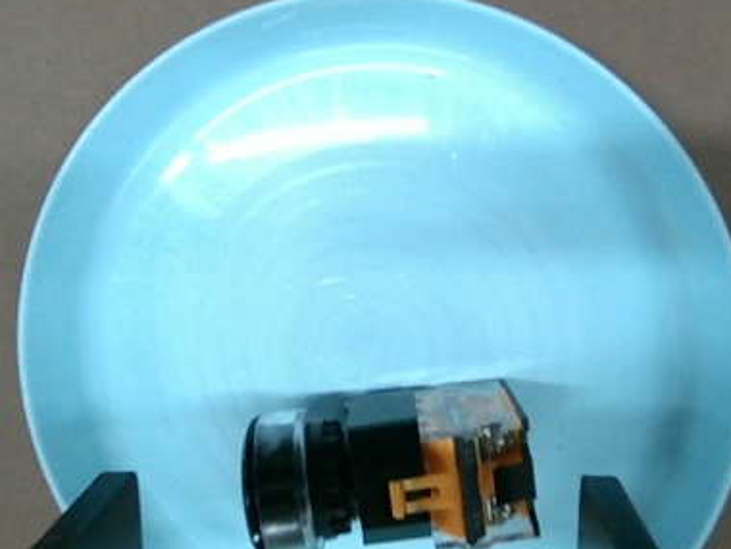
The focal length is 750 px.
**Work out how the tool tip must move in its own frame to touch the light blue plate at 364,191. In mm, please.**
1 mm left / 71 mm up / 36 mm forward

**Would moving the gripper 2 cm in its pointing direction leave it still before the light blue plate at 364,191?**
yes

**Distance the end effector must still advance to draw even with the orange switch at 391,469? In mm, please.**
7 mm

